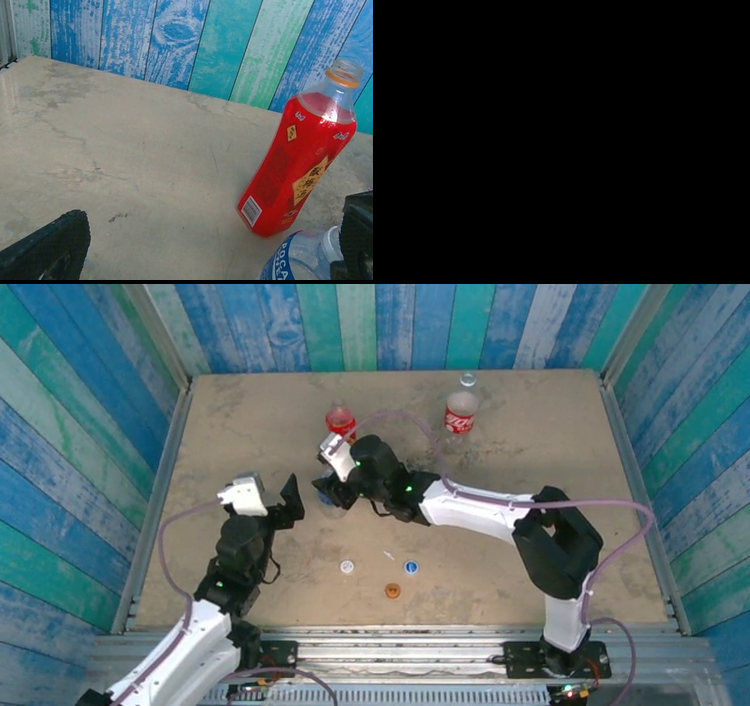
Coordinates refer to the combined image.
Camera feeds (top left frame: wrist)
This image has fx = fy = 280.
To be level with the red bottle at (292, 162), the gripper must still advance 15.8 cm.
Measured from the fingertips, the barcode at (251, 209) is 24.6 cm away.
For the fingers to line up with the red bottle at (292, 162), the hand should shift 7.8 cm right.
